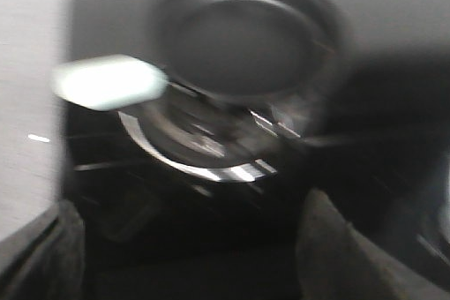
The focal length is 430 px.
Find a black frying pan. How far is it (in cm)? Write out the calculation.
Position in the image: (248, 36)
Edges: (156, 36), (342, 36)
Apparent size = 342 − 156 = 186 px
Physical size ≈ 14.8 cm
Distance = focal length × physical size ÷ apparent size = 430 × 14.8 ÷ 186 = 34.2 cm
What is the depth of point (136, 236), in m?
0.330
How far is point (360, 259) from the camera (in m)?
0.087
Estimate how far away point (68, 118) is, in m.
0.390
